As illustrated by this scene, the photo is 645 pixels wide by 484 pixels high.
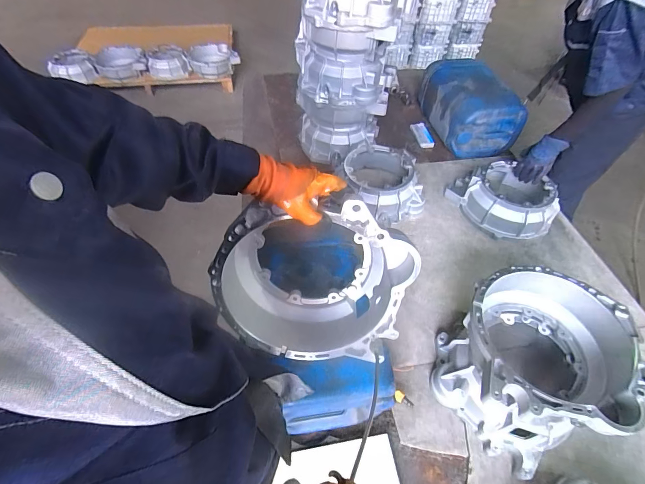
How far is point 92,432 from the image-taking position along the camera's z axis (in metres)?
0.155

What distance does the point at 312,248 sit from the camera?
85.7cm

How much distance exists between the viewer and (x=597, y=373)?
29.01 inches

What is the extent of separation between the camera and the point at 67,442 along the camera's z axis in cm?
14.6

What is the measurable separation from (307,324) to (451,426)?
0.441 m

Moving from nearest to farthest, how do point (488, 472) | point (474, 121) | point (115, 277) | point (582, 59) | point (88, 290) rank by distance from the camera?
point (88, 290) → point (115, 277) → point (488, 472) → point (582, 59) → point (474, 121)

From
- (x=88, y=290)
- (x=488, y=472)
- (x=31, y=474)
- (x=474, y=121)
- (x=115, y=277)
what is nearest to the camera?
(x=31, y=474)

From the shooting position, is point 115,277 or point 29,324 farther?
point 115,277

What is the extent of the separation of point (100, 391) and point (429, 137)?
5.287ft

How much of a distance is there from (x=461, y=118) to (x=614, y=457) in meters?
1.132

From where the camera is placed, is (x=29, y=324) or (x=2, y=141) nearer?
(x=29, y=324)

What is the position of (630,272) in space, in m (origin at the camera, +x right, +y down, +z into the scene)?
(1.425, 0.139, 1.591)

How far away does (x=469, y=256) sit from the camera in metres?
1.116

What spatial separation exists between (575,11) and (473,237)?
2.234ft

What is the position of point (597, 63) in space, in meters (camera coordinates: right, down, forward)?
(0.691, -0.448, 0.864)

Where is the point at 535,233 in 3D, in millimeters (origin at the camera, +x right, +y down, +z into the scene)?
(706, -30, 1137)

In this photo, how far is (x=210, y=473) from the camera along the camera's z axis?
214 millimetres

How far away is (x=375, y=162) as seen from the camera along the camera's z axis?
136.8cm

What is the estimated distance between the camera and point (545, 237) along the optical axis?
1.159 m

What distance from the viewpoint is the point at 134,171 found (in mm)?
372

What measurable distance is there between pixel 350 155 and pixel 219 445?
124.7 centimetres

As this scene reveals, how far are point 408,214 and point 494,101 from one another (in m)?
0.575
